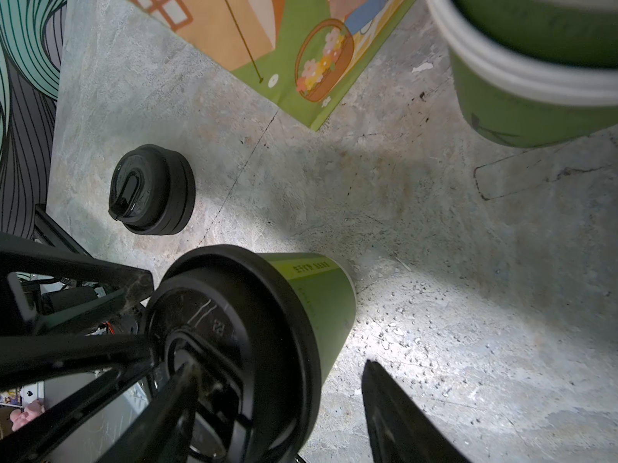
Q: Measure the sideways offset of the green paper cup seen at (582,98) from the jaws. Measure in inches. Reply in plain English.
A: The horizontal offset in the image from the tool tip to the green paper cup seen at (582,98) is 2.6 inches right.
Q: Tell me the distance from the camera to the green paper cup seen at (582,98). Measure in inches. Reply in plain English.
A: The range from the camera to the green paper cup seen at (582,98) is 2.2 inches.
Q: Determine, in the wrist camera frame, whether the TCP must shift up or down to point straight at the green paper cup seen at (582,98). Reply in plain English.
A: To face the green paper cup seen at (582,98) head-on, the arm should shift in its camera frame up.
